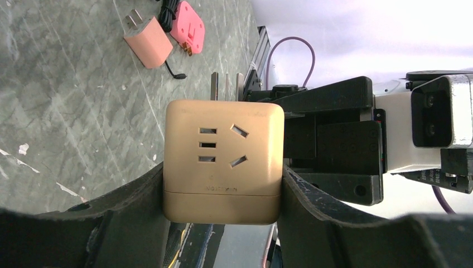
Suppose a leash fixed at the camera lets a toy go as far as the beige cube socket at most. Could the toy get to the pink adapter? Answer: No
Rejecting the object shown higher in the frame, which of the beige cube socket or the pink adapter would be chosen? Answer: The beige cube socket
